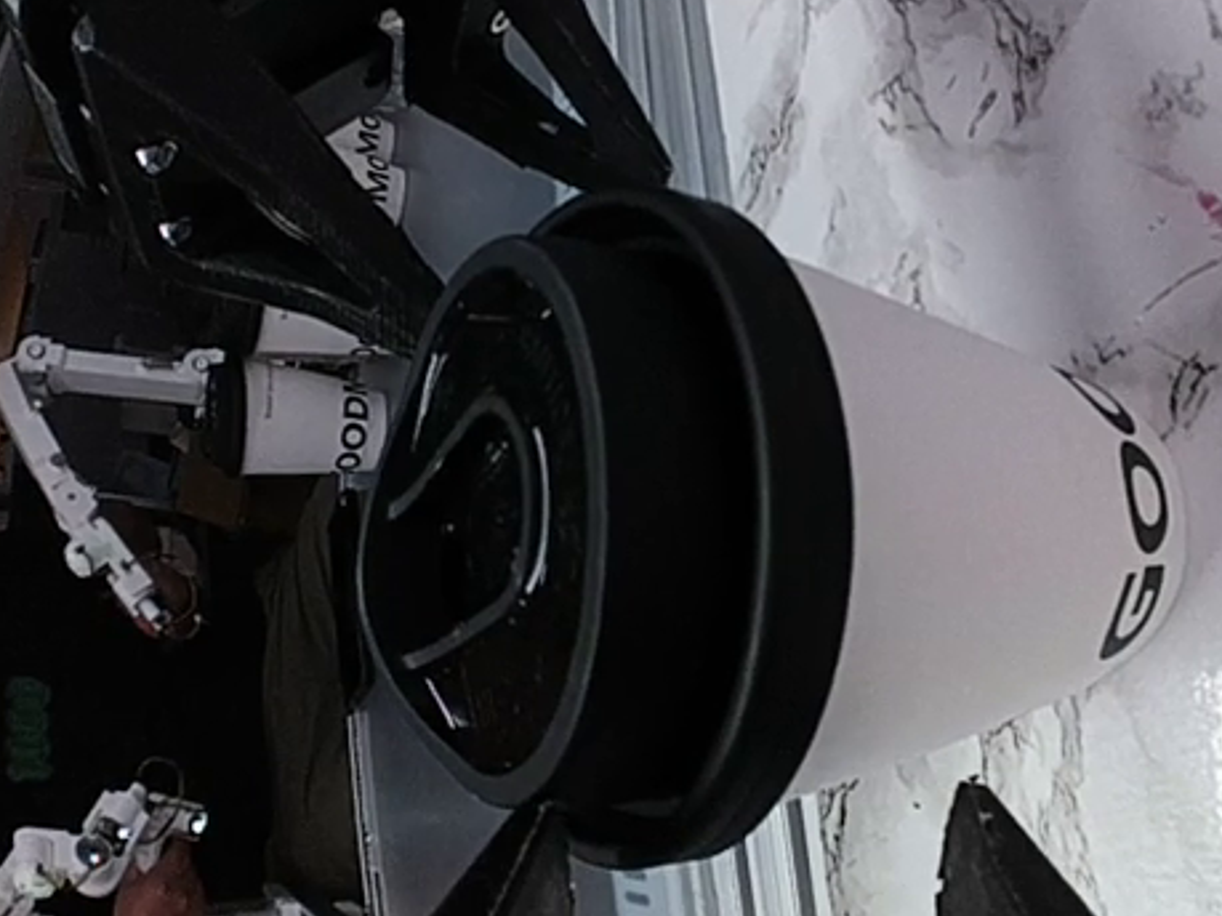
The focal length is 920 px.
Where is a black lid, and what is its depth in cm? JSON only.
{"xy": [611, 544], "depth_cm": 8.1}
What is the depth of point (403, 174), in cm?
66.2
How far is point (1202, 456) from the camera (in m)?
0.160
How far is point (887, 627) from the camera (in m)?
0.092
